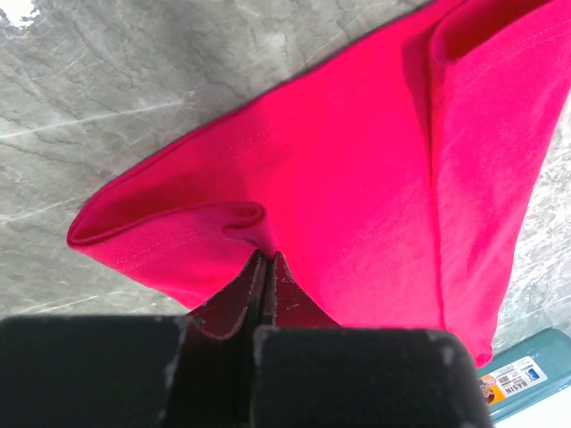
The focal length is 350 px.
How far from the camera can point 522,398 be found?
639 mm

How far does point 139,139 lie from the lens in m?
0.147

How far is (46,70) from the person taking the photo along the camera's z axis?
119 millimetres

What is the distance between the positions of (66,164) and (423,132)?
177 mm

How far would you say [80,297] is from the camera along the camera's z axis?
198mm

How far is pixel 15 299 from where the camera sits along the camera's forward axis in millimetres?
183

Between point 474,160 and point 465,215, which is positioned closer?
point 474,160

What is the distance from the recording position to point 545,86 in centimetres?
17.7

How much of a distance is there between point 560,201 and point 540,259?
0.392 ft

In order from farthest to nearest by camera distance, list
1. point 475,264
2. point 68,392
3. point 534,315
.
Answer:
point 534,315 → point 475,264 → point 68,392

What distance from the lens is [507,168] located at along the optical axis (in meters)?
0.227

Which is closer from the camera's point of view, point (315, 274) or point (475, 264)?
point (315, 274)

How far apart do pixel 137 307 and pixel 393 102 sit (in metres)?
0.193

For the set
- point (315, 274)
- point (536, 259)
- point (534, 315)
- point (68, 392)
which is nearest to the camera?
point (68, 392)

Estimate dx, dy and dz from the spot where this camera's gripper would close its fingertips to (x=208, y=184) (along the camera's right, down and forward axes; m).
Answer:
(-0.031, -0.033, 0.019)

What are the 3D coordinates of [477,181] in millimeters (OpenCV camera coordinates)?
(131, -24, 234)

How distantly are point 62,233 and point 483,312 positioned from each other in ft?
1.492

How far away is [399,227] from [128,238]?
0.182 metres

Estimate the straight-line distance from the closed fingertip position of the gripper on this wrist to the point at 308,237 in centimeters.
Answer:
7.9

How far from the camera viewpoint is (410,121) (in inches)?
7.33

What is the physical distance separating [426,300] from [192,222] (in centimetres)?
28.9

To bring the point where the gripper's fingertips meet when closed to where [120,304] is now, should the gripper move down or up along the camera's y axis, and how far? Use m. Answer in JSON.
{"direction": "down", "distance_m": 0.037}

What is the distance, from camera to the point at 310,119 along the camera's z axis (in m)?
0.163

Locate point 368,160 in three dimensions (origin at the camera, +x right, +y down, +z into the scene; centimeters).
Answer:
(4.7, -3.2, 19.6)

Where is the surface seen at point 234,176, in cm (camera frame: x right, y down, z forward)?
(-2.4, -1.9, 17.1)

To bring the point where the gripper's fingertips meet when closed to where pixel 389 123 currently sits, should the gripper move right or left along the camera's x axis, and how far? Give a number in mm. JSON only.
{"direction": "right", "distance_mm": 61}

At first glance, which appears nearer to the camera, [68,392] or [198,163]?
[68,392]
